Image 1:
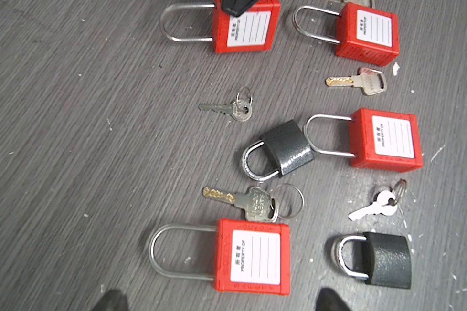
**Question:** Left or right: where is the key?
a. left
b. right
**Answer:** b.

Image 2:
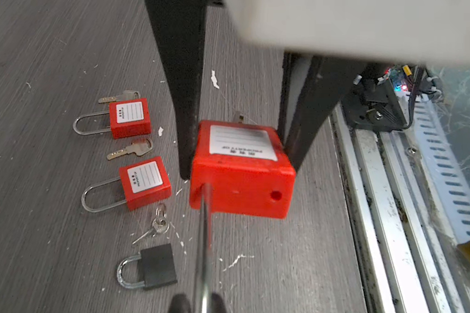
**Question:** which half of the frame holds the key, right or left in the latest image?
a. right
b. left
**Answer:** b.

